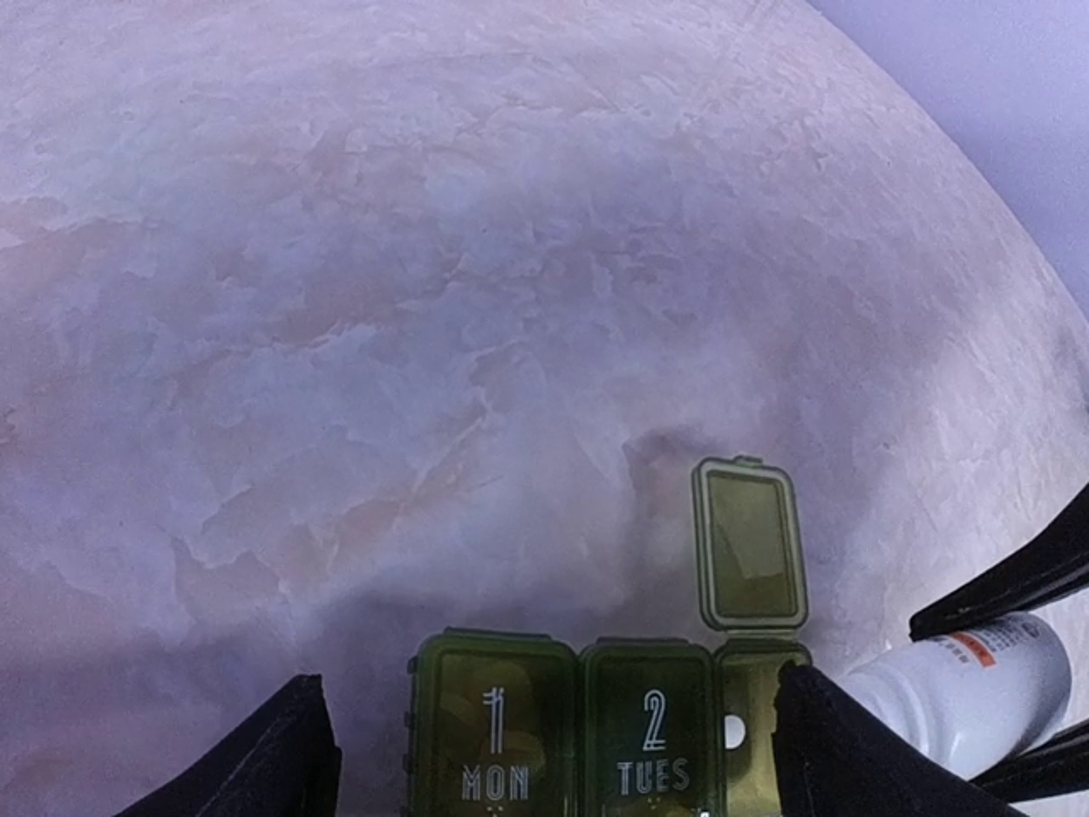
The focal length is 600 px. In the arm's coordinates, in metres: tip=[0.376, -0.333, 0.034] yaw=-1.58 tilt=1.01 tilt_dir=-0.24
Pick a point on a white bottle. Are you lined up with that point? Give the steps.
White bottle: pixel (977, 697)
Spot straight below the gripper: (549, 707)
Offset right in the image ≈ 0.069 m
Offset up in the image ≈ -0.009 m
Image right, in the arm's axes = (cos(yaw), sin(yaw)) = (cos(-1.58), sin(-1.58)) = (-0.009, -1.000)
Image up, in the arm's axes = (-sin(yaw), cos(yaw)) = (1.000, -0.009)
Move = offset right * image right + offset up * image up = 0.069 * (-0.009, -1.000) + (-0.009) * (1.000, -0.009) = (-0.010, -0.069) m
Goal = tip + move = (0.376, -0.333) + (-0.010, -0.069) = (0.366, -0.402) m
Distance to move = sqrt((-0.010)^2 + (-0.069)^2) = 0.070 m
Lined up (within 0.02 m)? 0.070 >= 0.02, so no
